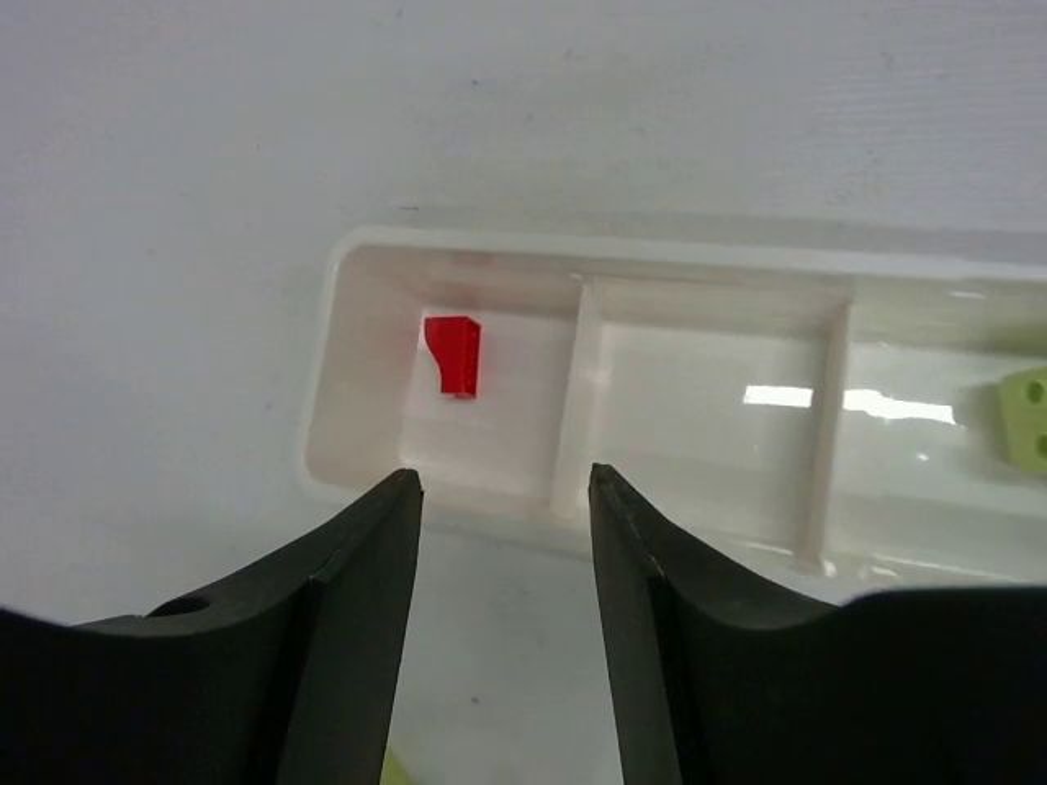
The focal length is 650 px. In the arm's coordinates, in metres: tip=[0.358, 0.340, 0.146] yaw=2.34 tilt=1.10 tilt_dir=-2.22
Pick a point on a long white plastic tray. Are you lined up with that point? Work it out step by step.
Long white plastic tray: pixel (794, 399)
Where the gripper would land if it went straight down: (601, 499)
Gap right in the picture ~ 0.074 m
Gap up in the picture ~ 0.034 m
Picture right, in the arm's axes = (cos(yaw), sin(yaw)) = (cos(2.34), sin(2.34)) = (-0.696, 0.718)
Picture up, in the arm's axes = (-sin(yaw), cos(yaw)) = (-0.718, -0.696)
Move = gap right * picture right + gap up * picture up = 0.074 * (-0.696, 0.718) + 0.034 * (-0.718, -0.696) = (-0.076, 0.029) m
Target = tip + move = (0.358, 0.340) + (-0.076, 0.029) = (0.282, 0.369) m
Length of the move = sqrt((-0.076)**2 + 0.029**2) = 0.081 m
Lined up (within 0.02 m)? 0.081 >= 0.02, so no
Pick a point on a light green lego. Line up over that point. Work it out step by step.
Light green lego: pixel (1023, 391)
Where the gripper would land if it went straight down: (601, 499)
Gap right in the picture ~ 0.137 m
Gap up in the picture ~ 0.028 m
Picture right, in the arm's axes = (cos(yaw), sin(yaw)) = (cos(2.34), sin(2.34)) = (-0.696, 0.718)
Picture up, in the arm's axes = (-sin(yaw), cos(yaw)) = (-0.718, -0.696)
Move = gap right * picture right + gap up * picture up = 0.137 * (-0.696, 0.718) + 0.028 * (-0.718, -0.696) = (-0.115, 0.079) m
Target = tip + move = (0.358, 0.340) + (-0.115, 0.079) = (0.243, 0.419) m
Length of the move = sqrt((-0.115)**2 + 0.079**2) = 0.140 m
Lined up to begin with (within 0.02 m)? 0.140 >= 0.02, so no
